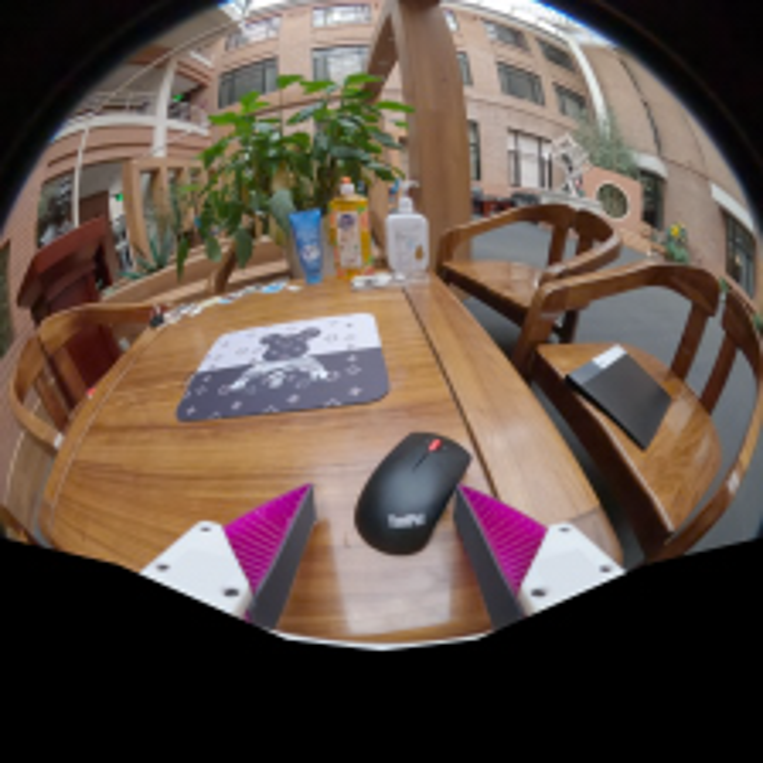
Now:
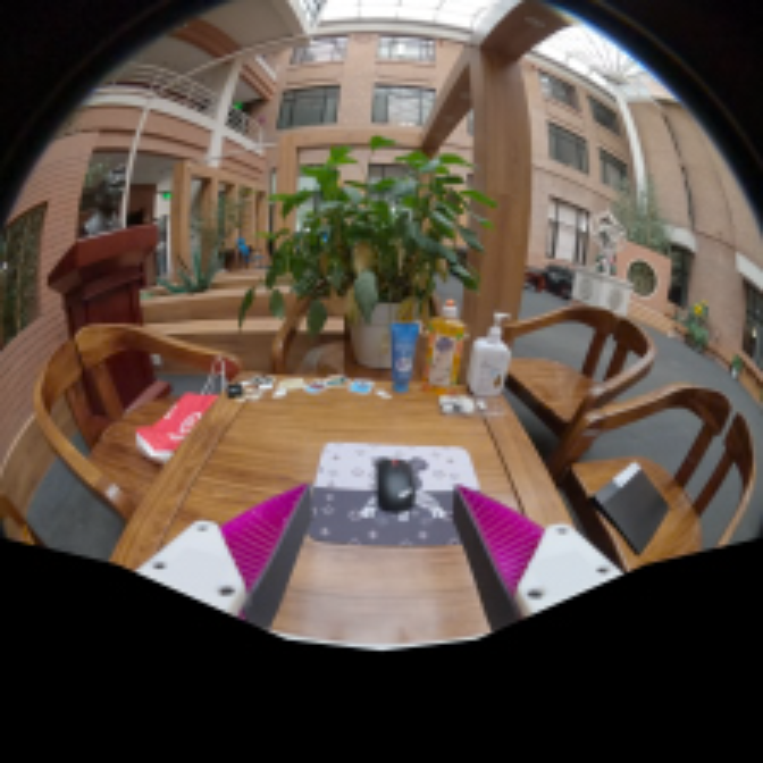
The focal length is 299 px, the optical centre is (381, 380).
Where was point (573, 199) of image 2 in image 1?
[532, 129]
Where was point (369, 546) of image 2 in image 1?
[229, 418]
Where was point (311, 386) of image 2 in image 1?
[226, 299]
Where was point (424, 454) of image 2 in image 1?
[320, 324]
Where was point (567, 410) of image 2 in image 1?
[527, 297]
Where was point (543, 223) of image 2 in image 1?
[503, 154]
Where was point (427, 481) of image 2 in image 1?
[315, 346]
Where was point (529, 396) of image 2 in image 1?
[484, 291]
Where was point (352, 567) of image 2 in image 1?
[206, 442]
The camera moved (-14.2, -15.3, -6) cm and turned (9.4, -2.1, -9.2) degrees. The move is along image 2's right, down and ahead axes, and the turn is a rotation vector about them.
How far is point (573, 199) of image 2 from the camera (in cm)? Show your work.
In image 1: (532, 129)
Lens distortion: too large to triangulate
Depth by eye ≈ 501.4 cm
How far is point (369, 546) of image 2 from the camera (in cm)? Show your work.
In image 1: (229, 418)
Lens distortion: too large to triangulate
Depth by eye ≈ 34.3 cm
